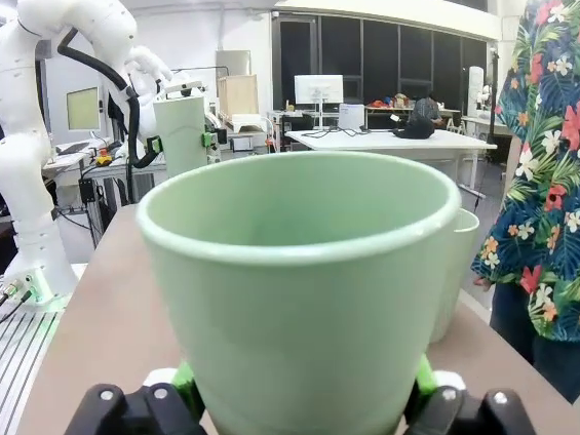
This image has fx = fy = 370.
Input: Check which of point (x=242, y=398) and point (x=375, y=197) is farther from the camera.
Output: That would be point (x=375, y=197).
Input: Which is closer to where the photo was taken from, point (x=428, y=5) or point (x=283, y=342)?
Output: Point (x=283, y=342), it seems.
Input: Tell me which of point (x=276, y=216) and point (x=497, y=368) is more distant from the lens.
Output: Point (x=497, y=368) is further.
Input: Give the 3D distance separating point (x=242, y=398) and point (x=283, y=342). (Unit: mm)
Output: Roughly 24 mm in a straight line.
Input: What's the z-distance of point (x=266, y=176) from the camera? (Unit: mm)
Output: It's roughly 121 mm from the lens.
